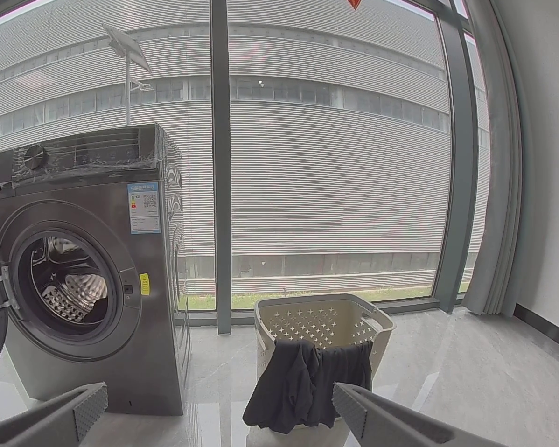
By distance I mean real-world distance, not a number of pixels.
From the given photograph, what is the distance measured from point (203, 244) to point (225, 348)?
49.9 cm

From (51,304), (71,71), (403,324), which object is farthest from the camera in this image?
(403,324)

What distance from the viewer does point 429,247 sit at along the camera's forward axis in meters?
1.552

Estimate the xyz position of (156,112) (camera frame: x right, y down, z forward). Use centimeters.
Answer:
(-54.7, -55.0, 101.4)

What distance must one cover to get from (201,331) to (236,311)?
213 mm

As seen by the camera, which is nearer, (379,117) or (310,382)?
(310,382)

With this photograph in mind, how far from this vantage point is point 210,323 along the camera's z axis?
3.721ft

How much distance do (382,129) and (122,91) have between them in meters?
1.347

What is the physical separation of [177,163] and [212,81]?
0.473 metres

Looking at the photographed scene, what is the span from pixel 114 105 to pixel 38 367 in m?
1.171

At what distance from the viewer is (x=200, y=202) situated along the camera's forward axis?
109.5cm

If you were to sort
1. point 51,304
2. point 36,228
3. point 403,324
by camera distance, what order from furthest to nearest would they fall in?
point 403,324 > point 51,304 > point 36,228

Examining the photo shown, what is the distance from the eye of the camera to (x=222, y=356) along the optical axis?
0.917 meters

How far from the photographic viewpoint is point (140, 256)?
471 mm

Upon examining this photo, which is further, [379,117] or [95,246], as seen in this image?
[379,117]

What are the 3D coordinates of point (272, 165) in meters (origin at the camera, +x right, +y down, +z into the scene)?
(-0.027, -0.276, 1.179)

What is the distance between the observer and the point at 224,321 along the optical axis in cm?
109.2

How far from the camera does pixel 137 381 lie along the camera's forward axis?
0.505 meters

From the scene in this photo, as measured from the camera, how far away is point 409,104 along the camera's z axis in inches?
53.39

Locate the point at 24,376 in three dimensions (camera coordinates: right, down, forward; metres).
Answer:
(-0.802, 0.478, 0.393)

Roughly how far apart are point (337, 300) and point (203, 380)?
0.578 m

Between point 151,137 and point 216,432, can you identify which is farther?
point 216,432

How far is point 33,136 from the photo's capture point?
0.832 m
